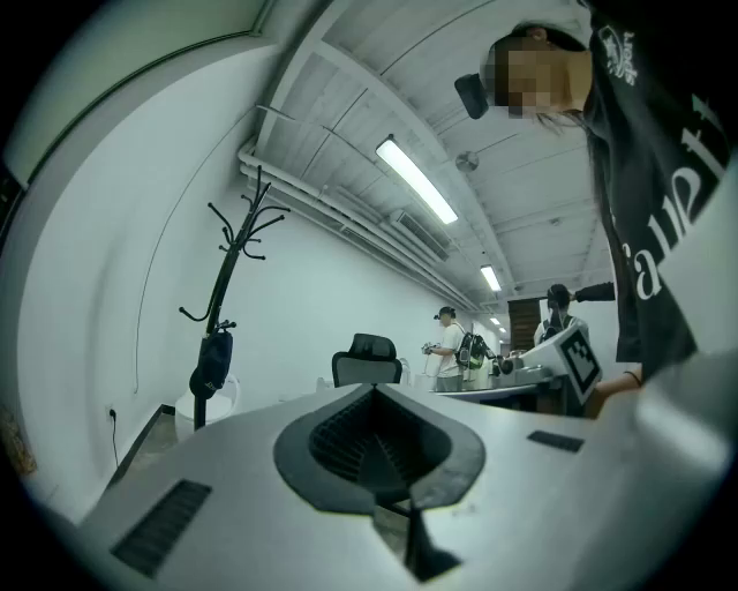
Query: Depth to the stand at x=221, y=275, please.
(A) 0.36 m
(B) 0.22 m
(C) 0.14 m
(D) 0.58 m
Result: (D)
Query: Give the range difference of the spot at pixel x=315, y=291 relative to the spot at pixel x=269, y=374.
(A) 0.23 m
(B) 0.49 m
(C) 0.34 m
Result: (B)
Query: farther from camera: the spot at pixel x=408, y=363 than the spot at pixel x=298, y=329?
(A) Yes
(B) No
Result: (A)
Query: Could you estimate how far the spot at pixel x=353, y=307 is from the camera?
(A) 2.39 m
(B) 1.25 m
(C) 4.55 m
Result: (A)
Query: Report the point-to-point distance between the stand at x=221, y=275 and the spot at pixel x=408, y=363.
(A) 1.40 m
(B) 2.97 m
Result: (B)
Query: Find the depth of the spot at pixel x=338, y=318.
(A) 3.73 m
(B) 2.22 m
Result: (B)
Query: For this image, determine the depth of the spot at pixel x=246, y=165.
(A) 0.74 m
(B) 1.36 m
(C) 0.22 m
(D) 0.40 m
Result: (B)
